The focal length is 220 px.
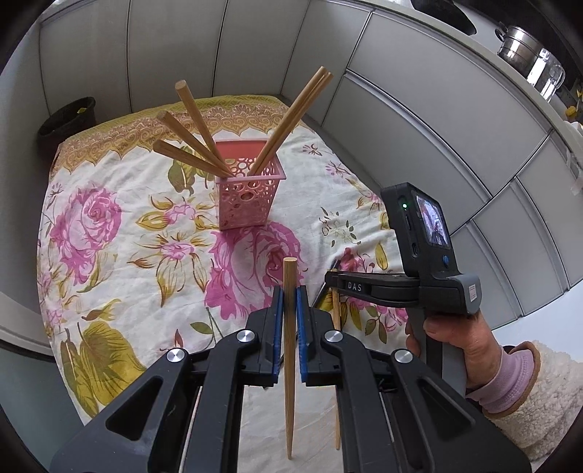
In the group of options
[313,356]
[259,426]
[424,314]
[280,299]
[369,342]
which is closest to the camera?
[313,356]

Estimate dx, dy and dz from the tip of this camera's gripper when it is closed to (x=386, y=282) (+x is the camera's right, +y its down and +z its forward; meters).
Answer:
(0.071, -0.001, 0.027)

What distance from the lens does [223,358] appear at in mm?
67

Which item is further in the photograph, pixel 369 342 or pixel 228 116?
pixel 228 116

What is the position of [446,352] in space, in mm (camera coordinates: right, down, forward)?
(126, 93, 133)

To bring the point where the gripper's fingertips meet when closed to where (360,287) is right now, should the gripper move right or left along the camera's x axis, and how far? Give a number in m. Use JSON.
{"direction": "right", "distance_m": 0.058}

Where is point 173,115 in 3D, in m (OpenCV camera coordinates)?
(-0.262, -0.273, 0.395)

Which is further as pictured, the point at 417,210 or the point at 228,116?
the point at 228,116

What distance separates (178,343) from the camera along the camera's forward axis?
0.680 feet

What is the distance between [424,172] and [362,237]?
0.503 meters

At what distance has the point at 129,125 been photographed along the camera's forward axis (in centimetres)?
34.9

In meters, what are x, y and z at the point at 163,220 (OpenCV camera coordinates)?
(-0.180, -0.025, 0.280)

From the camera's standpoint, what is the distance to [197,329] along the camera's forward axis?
224 millimetres

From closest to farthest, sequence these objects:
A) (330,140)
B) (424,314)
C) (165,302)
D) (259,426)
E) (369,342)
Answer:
1. (424,314)
2. (259,426)
3. (165,302)
4. (369,342)
5. (330,140)

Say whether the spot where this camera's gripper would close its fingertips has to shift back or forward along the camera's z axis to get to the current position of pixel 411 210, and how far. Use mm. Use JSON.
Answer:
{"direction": "forward", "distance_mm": 31}

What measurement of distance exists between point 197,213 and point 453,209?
74.3 cm

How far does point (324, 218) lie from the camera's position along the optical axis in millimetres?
360

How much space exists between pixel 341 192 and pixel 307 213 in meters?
0.094

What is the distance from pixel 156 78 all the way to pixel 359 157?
37.49 inches

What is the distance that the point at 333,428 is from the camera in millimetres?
191

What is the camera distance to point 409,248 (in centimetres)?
15.8

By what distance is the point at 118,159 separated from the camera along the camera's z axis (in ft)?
0.991

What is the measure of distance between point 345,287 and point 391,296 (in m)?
0.055

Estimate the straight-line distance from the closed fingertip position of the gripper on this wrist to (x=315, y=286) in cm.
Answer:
16.7

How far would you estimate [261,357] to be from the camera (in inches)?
2.95

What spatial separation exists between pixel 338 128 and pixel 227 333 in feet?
3.062

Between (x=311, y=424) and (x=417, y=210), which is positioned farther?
(x=311, y=424)
